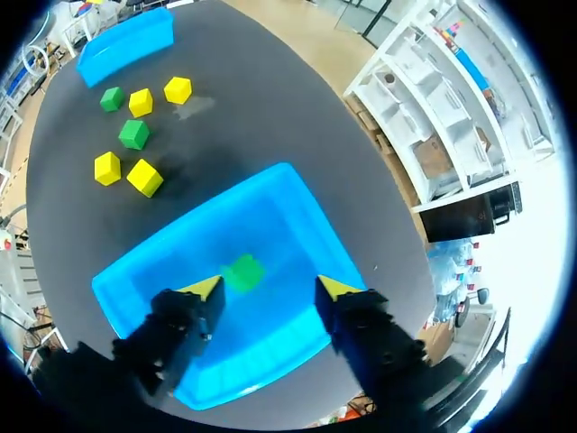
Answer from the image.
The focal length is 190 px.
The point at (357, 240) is zero millimetres above the tabletop.
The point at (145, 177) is thirty-one millimetres above the tabletop.
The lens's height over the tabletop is two hundred twenty-two millimetres.
